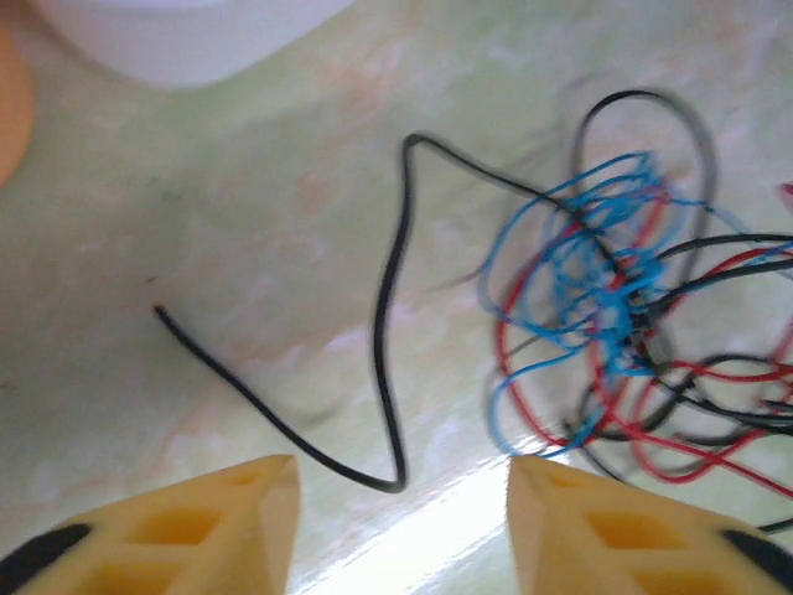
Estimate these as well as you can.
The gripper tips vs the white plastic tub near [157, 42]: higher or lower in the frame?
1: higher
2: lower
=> 2
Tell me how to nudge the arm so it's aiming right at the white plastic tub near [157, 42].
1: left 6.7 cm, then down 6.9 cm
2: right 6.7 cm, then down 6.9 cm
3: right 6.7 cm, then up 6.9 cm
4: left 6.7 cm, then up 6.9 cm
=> 4
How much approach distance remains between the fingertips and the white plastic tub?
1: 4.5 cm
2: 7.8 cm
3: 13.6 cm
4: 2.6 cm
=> 2
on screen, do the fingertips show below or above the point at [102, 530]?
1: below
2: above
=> 2
